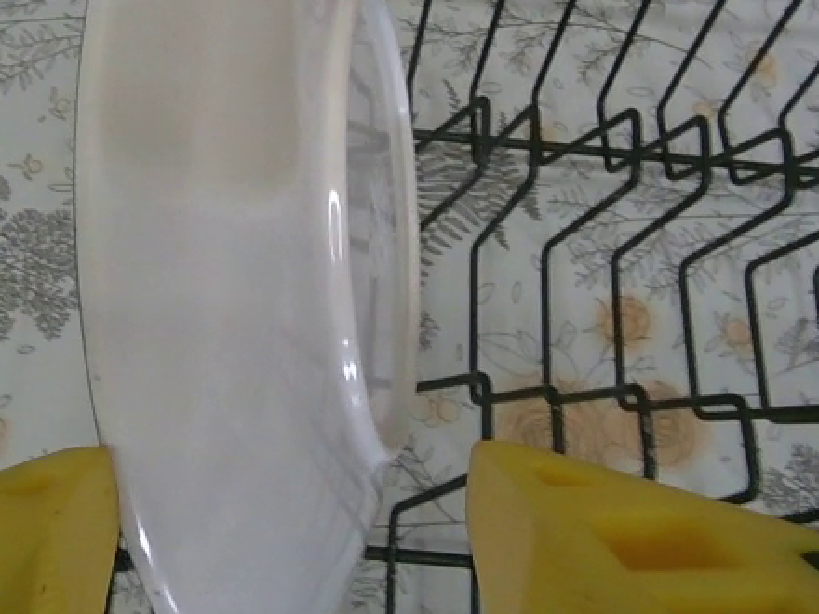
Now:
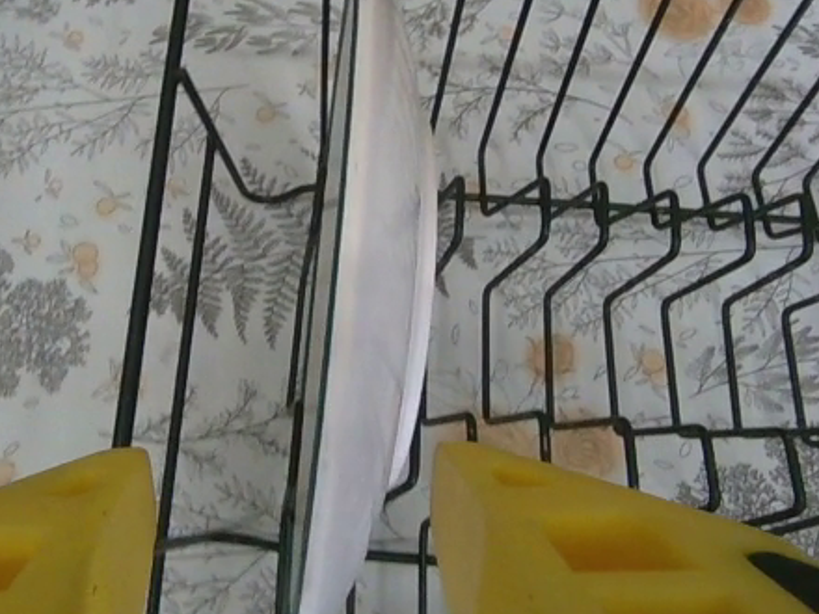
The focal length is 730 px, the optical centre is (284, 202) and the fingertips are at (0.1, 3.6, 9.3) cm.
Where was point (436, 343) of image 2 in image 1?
[491, 300]
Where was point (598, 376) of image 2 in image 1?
[676, 346]
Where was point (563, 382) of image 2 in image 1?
[637, 350]
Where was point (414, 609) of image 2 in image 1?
[464, 609]
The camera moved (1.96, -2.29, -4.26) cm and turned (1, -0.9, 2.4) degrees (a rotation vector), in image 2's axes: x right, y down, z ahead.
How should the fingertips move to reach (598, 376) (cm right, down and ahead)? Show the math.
Match in image 1: (676, 346)
Lens distortion: small
Without the rotation = (676, 346) rotated by (-1, 0.9, -2.4) degrees = (698, 344)
Parallax in x = 698 - 598 = 100 px
Pixels from centre = 698 - 284 = 414 px
Depth = (focal length · move right - pixels from centre · move ahead) / parallax = (730 · 1.96 - 414 · (-4.26)) / 100 = (1430.8 - (-1763.64)) / 100 = 3194.44 / 100 = 31.9 cm
Right of the camera = (x - centre x) · depth / focal length = (598 - 284) · 31.9 / 730 = 13.7 cm
Down from the camera = (y - centre y) · depth / focal length = (376 - 202) · 31.9 / 730 = 7.6 cm
From the fingertips = (right, down, depth) - fingertips = (13.7, 7.6, 31.9) - (0.1, 3.6, 9.3) = (13.6, 4.0, 22.6) cm
If I closed now, would that point be between the fingertips? no
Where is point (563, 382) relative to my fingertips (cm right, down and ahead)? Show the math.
Match in image 1: (637, 350)
Lens distortion: small
Without the rotation = (637, 350) rotated by (-1, 0.9, -2.4) degrees = (659, 349)
Parallax in x = 659 - 563 = 96 px
Pixels from centre = 659 - 284 = 375 px
Depth = (focal length · move right - pixels from centre · move ahead) / parallax = (730 · 1.96 - 375 · (-4.26)) / 96 = (1430.8 - (-1597.5)) / 96 = 3028.3 / 96 = 31.5 cm
Right of the camera ≈ 12.2 cm
Down from the camera ≈ 7.9 cm
From the fingertips = (right, down, depth) - fingertips = (12.2, 7.9, 31.5) - (0.1, 3.6, 9.3) = (12.1, 4.3, 22.2) cm
If I closed now, would that point be between the fingertips? no
